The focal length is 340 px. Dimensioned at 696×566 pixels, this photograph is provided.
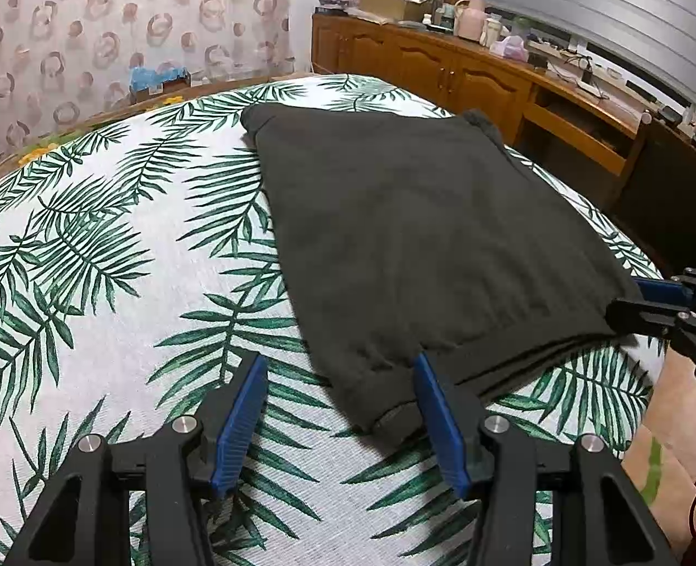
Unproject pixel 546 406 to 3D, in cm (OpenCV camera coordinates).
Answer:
(8.6, 5.4, 12.3)

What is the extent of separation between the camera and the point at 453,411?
8.5 cm

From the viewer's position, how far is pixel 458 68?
1177 millimetres

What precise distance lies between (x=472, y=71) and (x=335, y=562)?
1.511m

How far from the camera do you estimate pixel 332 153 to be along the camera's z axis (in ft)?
0.698

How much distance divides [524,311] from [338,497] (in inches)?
4.47

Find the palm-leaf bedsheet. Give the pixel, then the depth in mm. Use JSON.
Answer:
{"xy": [90, 259], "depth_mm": 152}

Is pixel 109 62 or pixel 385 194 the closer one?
pixel 385 194

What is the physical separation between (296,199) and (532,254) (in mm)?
135

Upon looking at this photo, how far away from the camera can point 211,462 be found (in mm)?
66

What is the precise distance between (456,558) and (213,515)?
83mm

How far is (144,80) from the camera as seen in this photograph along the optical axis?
4.342 ft

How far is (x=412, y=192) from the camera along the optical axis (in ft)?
0.634

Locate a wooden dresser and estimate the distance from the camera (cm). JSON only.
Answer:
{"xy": [458, 66], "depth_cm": 116.8}

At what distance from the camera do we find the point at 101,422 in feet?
0.326

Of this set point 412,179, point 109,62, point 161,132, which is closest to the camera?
point 412,179

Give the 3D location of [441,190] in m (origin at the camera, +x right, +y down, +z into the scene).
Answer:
(0.058, -0.057, 0.200)

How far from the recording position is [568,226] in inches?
7.92

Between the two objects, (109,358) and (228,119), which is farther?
(228,119)
